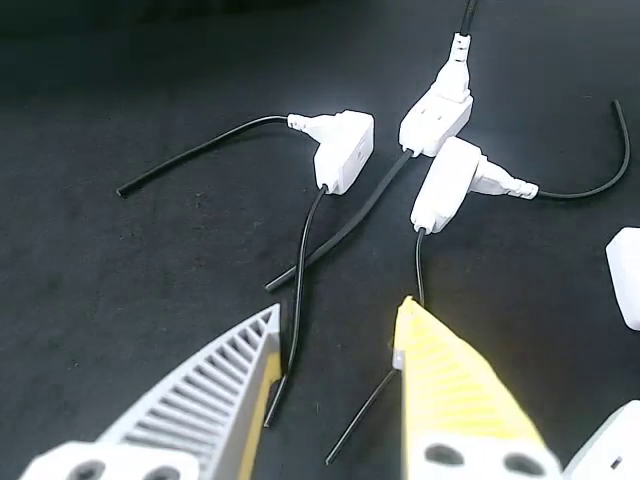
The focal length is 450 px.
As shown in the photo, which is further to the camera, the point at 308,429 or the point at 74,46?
the point at 74,46

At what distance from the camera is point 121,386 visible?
0.722ft

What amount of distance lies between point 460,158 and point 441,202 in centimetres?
2.9

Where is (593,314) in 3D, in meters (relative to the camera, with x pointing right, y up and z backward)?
(0.140, -0.039, -0.225)

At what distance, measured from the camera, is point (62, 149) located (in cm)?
31.8

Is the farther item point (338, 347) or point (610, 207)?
point (610, 207)

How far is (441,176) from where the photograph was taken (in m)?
0.249

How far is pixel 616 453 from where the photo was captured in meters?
0.170

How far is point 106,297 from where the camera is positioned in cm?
24.9

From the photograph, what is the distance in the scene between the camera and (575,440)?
19.4cm

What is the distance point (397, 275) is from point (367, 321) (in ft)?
0.104

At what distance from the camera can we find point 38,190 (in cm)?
29.7

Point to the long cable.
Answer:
(437, 111)

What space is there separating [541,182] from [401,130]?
3.52 inches

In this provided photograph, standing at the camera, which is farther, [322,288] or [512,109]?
[512,109]

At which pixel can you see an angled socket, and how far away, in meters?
(340, 150), 0.266 meters

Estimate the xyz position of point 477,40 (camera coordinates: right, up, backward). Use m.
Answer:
(0.132, 0.152, -0.358)

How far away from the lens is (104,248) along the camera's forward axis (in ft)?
0.876

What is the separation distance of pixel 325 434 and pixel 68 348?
13.7cm
